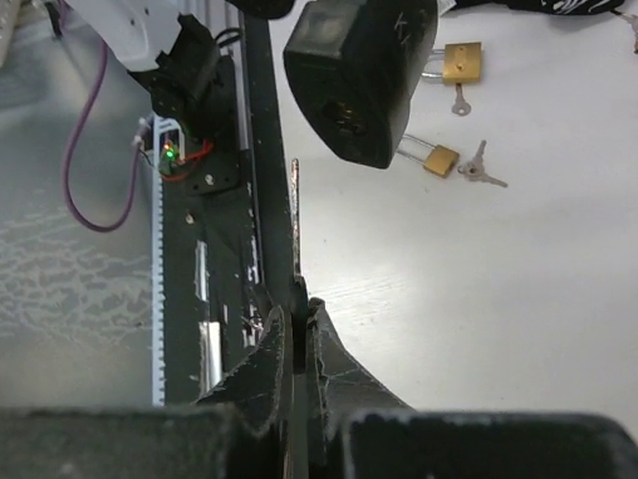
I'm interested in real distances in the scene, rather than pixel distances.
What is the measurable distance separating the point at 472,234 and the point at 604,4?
28.4 centimetres

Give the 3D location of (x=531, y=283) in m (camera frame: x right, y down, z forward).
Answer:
(0.199, 0.041, 0.460)

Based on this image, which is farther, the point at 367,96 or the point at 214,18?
the point at 214,18

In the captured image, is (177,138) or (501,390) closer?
(501,390)

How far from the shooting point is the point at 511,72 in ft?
1.790

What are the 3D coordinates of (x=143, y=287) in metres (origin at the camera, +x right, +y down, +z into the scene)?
(-0.201, 0.055, 0.557)

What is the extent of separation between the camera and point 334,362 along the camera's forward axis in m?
0.098

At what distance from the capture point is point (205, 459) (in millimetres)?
32

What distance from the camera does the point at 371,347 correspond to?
474 mm

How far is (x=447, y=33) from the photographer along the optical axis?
1.920ft

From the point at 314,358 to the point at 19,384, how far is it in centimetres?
58.6

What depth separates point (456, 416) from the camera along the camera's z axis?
3.5cm

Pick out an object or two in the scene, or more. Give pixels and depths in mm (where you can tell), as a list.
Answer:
- black padlock (359, 53): 122 mm
- silver key (295, 218)

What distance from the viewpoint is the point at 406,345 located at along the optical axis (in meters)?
0.467

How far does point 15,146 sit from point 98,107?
0.139m

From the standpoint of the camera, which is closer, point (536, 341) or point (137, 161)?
point (536, 341)

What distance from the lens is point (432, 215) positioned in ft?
1.667

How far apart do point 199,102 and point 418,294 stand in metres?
0.307
